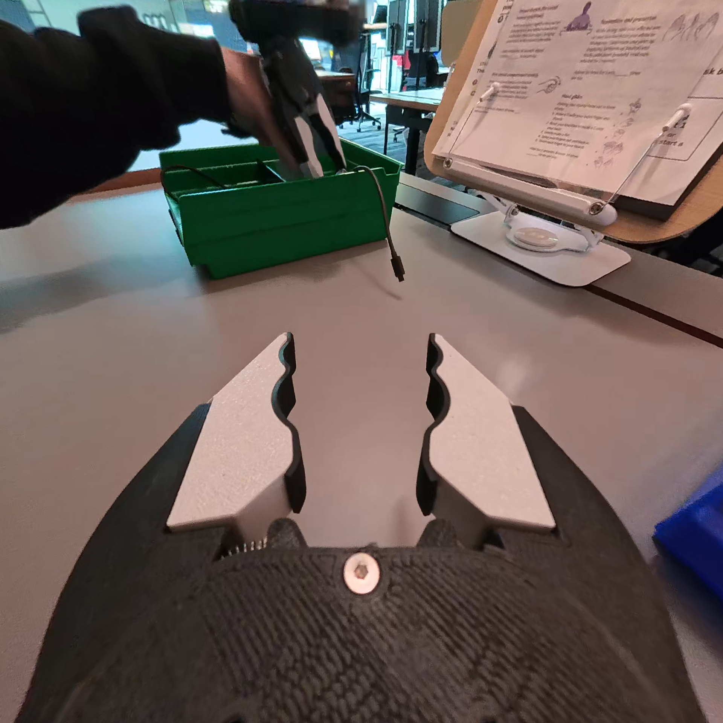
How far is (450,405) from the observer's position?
9.0 cm

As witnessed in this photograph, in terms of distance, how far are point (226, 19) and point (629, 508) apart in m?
6.811

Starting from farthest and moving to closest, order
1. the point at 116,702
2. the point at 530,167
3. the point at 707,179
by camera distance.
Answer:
the point at 530,167 > the point at 707,179 > the point at 116,702

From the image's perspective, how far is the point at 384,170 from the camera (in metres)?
0.393

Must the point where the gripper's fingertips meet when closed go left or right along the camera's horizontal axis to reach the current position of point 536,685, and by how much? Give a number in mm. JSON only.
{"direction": "right", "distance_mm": 23}

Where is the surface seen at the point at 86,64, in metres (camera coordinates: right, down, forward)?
(-0.238, -0.257, 0.262)

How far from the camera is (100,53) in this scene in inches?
10.44

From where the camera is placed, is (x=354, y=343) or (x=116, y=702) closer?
(x=116, y=702)

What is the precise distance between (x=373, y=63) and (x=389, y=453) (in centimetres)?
603.3

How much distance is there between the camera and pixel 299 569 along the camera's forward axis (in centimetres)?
5.0

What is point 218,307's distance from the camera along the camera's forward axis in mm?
347

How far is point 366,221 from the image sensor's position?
17.06 inches

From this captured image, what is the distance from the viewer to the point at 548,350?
30.5cm

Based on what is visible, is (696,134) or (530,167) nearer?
(696,134)

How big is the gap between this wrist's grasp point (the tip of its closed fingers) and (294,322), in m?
0.195

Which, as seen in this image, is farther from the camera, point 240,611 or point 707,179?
point 707,179

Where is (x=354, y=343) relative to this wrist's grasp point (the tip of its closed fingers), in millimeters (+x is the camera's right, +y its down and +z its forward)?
(-7, -4, 155)

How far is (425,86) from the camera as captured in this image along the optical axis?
3616mm

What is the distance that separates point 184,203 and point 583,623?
0.393 m

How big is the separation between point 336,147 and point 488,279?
26.9 cm

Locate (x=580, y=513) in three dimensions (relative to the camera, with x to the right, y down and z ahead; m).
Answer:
(0.045, 0.031, 0.062)

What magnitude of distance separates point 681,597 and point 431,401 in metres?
0.198

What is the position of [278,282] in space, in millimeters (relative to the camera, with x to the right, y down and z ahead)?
(-106, -101, 387)

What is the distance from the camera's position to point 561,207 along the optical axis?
316 mm

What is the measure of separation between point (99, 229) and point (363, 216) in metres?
0.426

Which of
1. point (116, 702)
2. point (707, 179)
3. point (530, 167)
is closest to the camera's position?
point (116, 702)

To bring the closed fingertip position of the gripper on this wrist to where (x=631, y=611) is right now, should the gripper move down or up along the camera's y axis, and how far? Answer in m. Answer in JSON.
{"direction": "down", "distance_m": 0.055}
